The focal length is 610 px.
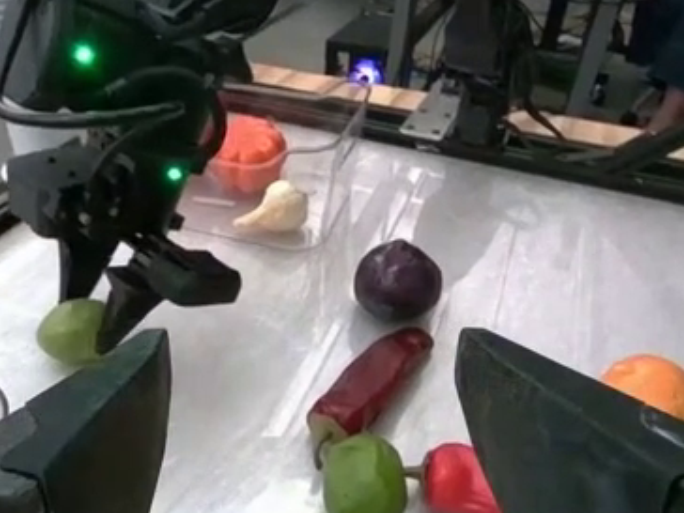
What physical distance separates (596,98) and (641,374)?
2.230 meters

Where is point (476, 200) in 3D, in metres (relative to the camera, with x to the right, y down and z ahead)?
(0.136, -0.059, 0.656)

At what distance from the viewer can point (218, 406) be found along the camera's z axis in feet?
1.326

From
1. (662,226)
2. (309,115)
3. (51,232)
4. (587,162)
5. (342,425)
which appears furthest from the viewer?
(309,115)

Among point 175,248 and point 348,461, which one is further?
point 175,248

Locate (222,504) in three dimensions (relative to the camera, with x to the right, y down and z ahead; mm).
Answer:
(-70, 144, 347)

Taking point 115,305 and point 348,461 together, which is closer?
point 348,461

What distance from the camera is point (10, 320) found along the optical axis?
17.69 inches

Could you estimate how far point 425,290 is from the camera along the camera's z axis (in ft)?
1.533

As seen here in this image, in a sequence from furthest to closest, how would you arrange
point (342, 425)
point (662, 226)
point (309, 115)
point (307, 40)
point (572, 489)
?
point (307, 40), point (309, 115), point (662, 226), point (342, 425), point (572, 489)

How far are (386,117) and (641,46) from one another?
1729 mm

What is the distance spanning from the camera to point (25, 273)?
0.498m

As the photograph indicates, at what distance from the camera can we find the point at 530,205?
0.656m

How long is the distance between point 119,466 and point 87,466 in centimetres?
1.1

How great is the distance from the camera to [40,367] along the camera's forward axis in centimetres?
41.4

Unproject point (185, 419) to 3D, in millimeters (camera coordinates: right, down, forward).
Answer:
(-104, 108, 391)

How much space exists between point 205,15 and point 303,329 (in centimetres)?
24.3

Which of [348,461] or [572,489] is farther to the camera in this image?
[348,461]

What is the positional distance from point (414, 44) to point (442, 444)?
203.5 centimetres

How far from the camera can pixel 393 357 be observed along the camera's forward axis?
413 millimetres

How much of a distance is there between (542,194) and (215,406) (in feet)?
1.424

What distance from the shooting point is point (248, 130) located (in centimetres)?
60.1

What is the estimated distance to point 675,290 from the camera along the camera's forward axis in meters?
0.554
